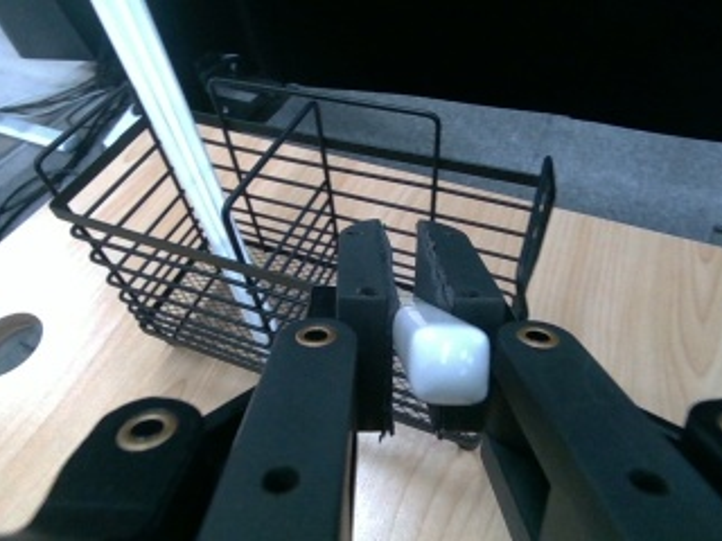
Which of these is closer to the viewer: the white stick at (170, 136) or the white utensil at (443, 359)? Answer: The white utensil.
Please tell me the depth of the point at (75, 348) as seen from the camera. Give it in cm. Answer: 32.0 centimeters.
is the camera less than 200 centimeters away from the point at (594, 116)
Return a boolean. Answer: True
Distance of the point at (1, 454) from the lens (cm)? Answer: 27.8 centimeters.
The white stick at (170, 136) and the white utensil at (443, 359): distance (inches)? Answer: 8.1 inches.
